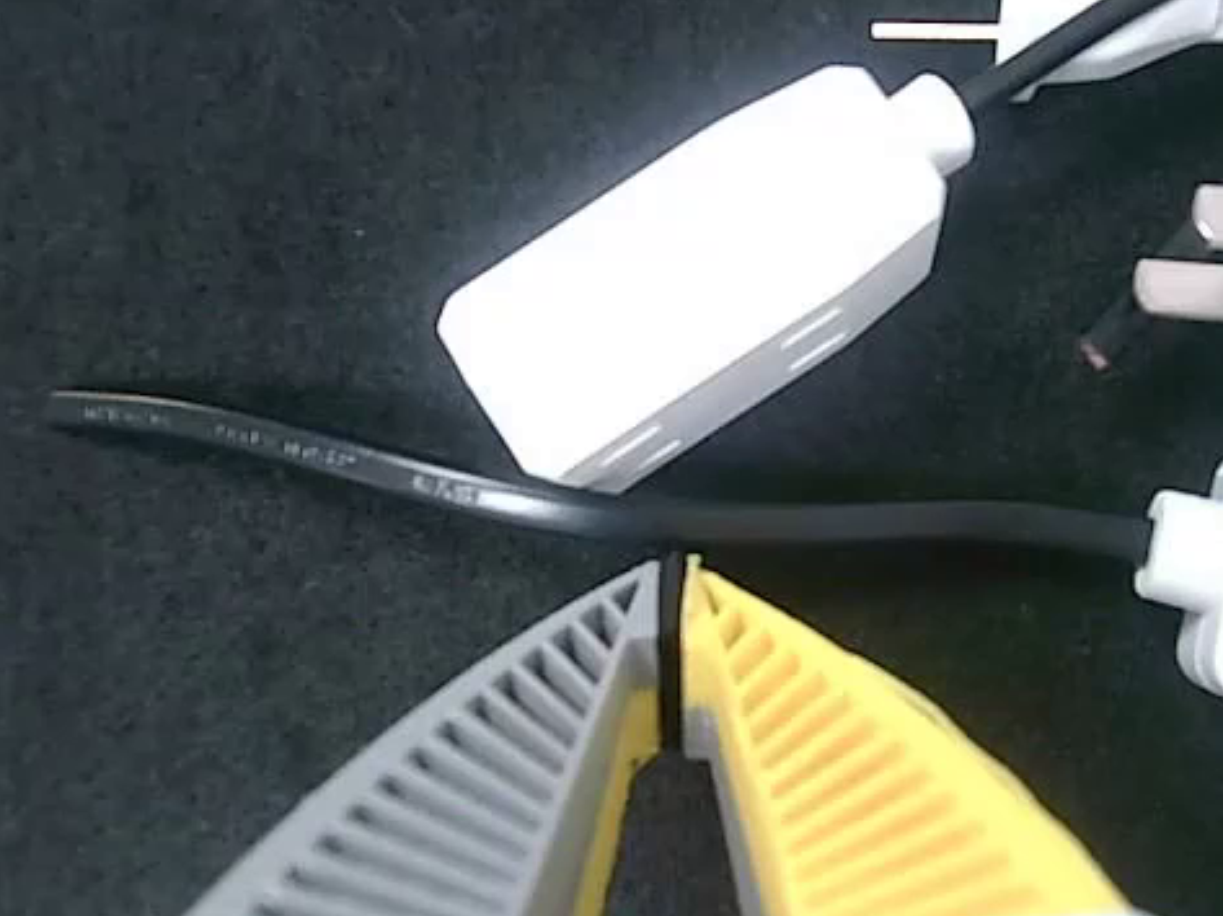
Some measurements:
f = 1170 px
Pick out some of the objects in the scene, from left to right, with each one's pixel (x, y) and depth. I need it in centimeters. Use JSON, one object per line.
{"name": "black cable", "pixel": [647, 521], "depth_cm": 12.6}
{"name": "black cable", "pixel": [673, 570], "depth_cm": 13.1}
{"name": "white extension cord socket", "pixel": [748, 254], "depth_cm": 11.1}

